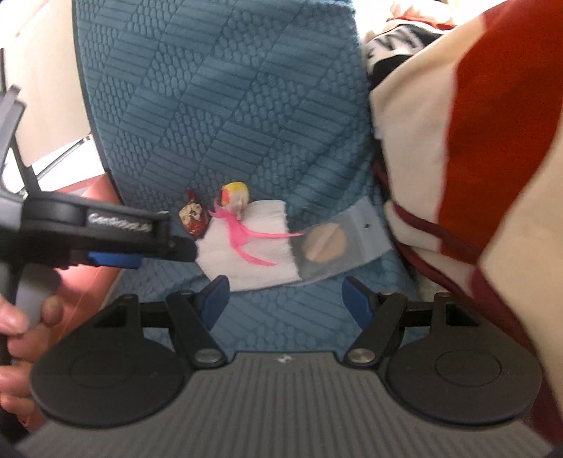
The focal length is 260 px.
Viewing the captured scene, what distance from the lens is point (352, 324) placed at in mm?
208

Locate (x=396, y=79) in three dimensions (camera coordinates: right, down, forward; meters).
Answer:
(0.094, -0.119, 0.186)

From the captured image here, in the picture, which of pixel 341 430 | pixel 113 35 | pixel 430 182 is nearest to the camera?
pixel 341 430

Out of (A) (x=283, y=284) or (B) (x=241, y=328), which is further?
(A) (x=283, y=284)

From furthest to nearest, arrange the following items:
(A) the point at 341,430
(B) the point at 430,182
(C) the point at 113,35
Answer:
(C) the point at 113,35
(B) the point at 430,182
(A) the point at 341,430

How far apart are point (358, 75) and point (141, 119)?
0.259 m

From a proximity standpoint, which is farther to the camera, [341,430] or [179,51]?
[179,51]

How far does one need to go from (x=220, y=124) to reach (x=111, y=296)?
260 millimetres

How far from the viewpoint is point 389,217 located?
0.257 m

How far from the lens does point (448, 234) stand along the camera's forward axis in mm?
157

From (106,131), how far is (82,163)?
1.936ft

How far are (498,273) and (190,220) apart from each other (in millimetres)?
305

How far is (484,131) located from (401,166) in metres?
0.100

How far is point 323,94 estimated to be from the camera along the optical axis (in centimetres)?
25.6

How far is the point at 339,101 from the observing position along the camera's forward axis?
260 millimetres

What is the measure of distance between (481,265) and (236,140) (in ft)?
0.869

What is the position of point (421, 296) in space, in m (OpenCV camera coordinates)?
(0.126, 0.074, 0.212)

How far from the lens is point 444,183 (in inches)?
6.00

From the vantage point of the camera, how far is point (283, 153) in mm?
292

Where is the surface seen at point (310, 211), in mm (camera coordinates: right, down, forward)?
(28, -7, 302)

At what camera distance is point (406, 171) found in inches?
7.92

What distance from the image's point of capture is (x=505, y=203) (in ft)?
0.324

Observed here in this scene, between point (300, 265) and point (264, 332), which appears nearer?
point (264, 332)
